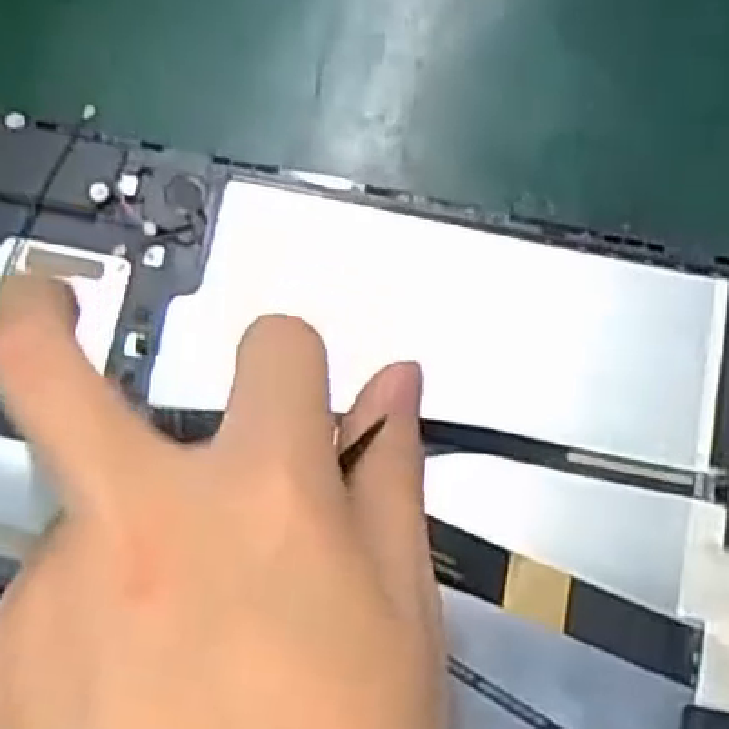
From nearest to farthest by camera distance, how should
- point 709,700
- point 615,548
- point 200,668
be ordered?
point 200,668 < point 709,700 < point 615,548

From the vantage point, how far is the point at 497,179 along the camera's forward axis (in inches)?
13.05

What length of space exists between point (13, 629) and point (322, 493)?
0.060 m

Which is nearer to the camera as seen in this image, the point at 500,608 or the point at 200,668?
the point at 200,668

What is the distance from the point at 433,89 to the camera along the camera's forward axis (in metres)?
0.339

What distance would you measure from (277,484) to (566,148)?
17.6 centimetres

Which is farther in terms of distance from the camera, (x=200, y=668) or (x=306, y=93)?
(x=306, y=93)

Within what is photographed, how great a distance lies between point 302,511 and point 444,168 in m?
0.158

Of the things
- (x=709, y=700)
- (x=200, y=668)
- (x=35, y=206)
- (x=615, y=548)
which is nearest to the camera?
(x=200, y=668)

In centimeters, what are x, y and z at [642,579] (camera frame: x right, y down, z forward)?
(8.1, 6.3, 33.2)

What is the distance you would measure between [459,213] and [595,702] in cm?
12.6

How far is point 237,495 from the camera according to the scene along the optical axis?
0.202 m

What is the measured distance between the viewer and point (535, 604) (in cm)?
26.6

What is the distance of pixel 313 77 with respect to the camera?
1.112 ft

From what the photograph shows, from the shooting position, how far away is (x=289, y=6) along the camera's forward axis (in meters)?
0.344

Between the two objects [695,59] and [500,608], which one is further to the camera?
[695,59]

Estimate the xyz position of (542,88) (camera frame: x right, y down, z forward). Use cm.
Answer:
(5.3, -8.2, 34.8)

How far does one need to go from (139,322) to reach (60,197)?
0.039 meters

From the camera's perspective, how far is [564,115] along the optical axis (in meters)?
0.344

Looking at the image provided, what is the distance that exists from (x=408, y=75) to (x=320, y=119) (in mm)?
29

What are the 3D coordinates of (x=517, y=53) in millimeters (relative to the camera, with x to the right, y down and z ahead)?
(46, -93, 350)

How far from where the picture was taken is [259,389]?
0.734ft

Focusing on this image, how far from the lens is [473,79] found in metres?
0.344
